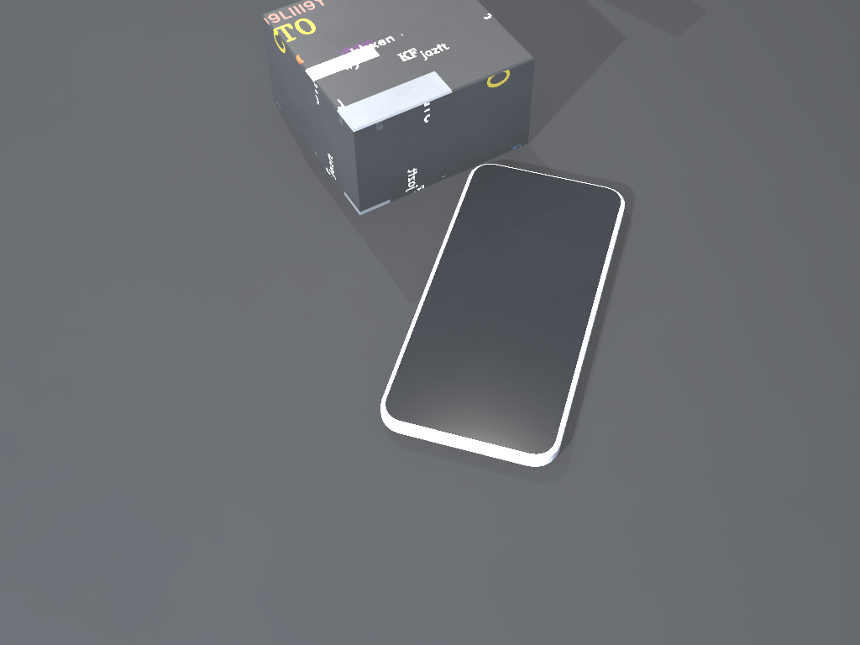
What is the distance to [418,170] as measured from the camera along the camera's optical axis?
561mm

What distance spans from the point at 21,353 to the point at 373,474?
6.61 inches

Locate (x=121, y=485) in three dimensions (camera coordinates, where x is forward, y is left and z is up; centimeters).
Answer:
(47.5, 12.5, -6.6)

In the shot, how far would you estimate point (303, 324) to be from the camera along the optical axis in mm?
524

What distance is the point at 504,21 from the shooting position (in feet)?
2.14

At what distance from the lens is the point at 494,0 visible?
0.66 meters

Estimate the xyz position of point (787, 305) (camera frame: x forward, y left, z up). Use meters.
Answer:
(0.529, -0.161, 0.008)

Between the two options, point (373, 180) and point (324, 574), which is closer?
point (324, 574)

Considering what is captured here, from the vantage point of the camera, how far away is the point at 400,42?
55.5 cm

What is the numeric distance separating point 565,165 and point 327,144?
0.389 feet

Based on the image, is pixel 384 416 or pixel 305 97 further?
pixel 305 97

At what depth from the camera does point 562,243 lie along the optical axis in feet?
1.77

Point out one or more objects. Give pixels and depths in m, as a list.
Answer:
- phone [506, 316]: 0.515 m

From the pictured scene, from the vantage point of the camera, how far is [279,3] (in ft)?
2.17

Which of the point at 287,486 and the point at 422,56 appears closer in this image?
the point at 287,486

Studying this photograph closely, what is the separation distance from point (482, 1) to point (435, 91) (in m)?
0.15

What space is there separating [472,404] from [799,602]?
148mm

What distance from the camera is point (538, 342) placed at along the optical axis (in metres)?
0.51
